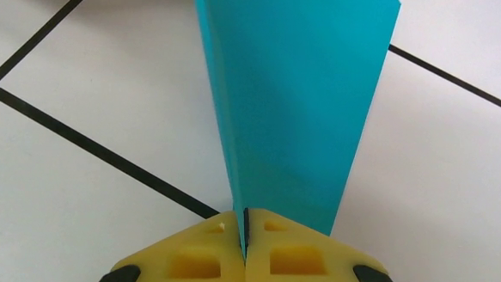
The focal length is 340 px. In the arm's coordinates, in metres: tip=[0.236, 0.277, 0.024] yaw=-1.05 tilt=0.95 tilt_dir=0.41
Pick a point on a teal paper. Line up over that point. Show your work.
Teal paper: at (296, 23)
Where the gripper would land: (237, 237)
Offset right in the picture ≈ 0.024 m
Offset up in the picture ≈ 0.082 m
Picture right, in the arm's axes = (cos(yaw), sin(yaw)) = (cos(-1.05), sin(-1.05)) = (0.498, -0.867)
Picture up, in the arm's axes = (-sin(yaw), cos(yaw)) = (0.867, 0.498)
Move = offset right × picture right + offset up × picture up = 0.024 × (0.498, -0.867) + 0.082 × (0.867, 0.498) = (0.083, 0.020) m
Target = tip + move = (0.236, 0.277) + (0.083, 0.020) = (0.319, 0.297) m
Distance to move = √(0.083² + 0.020²) = 0.085 m
Lined up before the move (within 0.02 m)? 0.085 ≥ 0.02, so no
